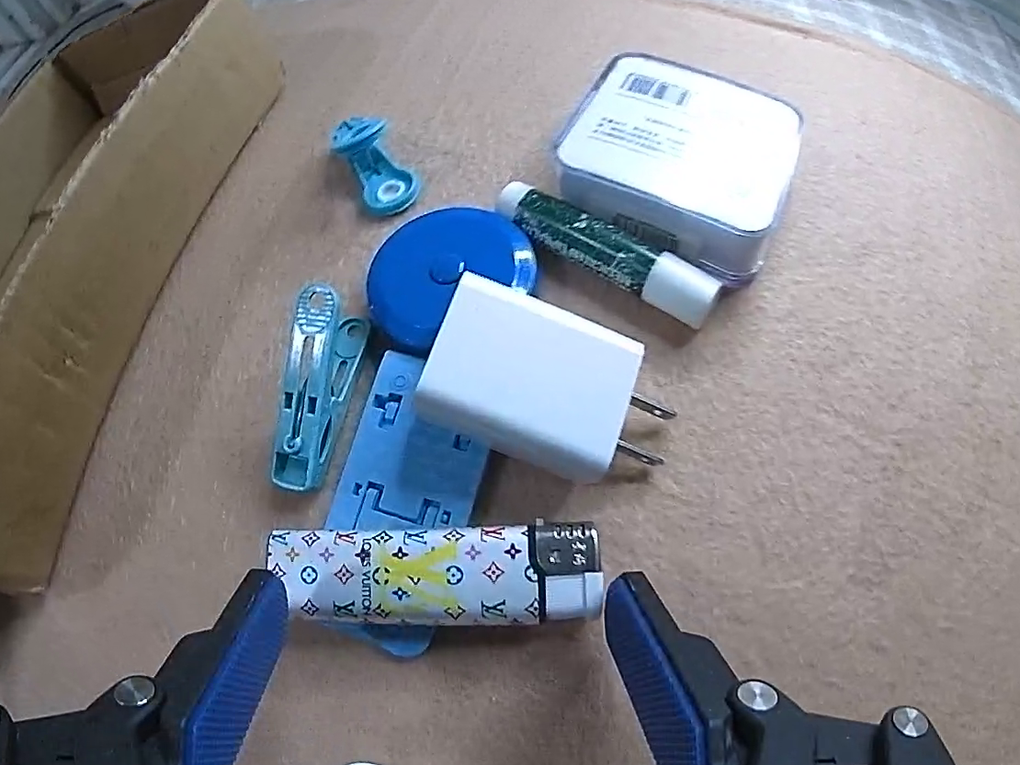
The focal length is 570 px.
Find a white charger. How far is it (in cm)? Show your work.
Position in the image: (525, 376)
Endpoints: (524, 460), (582, 317)
Size in pixels = √((582 - 524)² + (460 - 317)²) = 154 px
Real size ≈ 3.5 cm
Depth = focal length × real size / size in pixels = 570 × 3.5 / 154 = 13.0 cm
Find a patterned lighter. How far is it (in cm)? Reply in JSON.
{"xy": [540, 571], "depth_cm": 12.3}
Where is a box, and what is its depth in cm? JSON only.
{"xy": [683, 155], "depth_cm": 13.9}
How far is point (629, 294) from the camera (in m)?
0.16
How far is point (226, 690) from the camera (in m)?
0.08
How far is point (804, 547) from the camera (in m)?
0.12
